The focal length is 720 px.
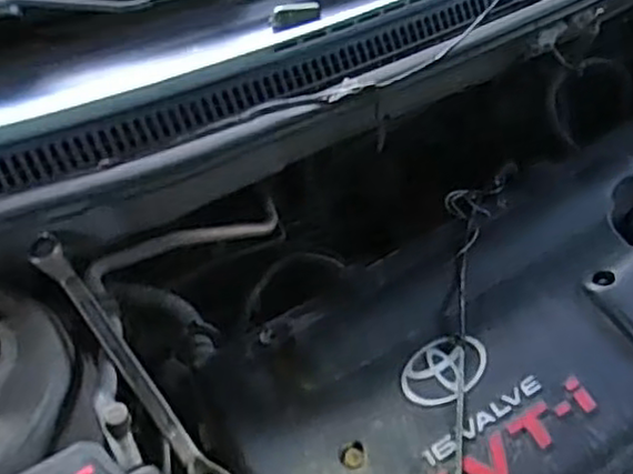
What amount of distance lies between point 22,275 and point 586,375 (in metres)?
0.474

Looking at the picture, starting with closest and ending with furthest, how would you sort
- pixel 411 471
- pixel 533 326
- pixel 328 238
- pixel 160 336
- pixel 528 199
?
1. pixel 411 471
2. pixel 533 326
3. pixel 528 199
4. pixel 160 336
5. pixel 328 238

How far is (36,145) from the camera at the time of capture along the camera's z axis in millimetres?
600

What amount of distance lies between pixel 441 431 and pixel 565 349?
0.132 metres

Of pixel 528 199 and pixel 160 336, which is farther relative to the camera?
pixel 160 336

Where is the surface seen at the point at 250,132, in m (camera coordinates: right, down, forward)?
(-0.055, -0.090, 0.622)

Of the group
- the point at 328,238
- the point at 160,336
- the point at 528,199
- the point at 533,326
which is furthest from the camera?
the point at 328,238

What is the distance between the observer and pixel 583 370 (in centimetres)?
60.7

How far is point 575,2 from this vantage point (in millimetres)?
700

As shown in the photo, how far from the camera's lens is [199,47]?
668mm

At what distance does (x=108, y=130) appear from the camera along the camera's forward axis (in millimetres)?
601

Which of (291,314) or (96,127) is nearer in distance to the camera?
(96,127)

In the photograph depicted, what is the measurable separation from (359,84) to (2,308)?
339 millimetres

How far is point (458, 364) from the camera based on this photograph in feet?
2.017

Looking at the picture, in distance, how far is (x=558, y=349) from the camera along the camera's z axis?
618 millimetres

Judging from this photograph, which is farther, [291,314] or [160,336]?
[160,336]

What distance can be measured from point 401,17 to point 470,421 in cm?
35.7

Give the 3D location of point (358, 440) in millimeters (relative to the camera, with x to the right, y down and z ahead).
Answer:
(35, 157, 590)

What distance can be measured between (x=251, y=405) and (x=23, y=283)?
21.1 cm

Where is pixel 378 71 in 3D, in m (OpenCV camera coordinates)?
(0.054, -0.144, 0.617)

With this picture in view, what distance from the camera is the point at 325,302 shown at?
0.673 meters

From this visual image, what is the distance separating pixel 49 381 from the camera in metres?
0.605

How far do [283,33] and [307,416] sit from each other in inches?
13.08
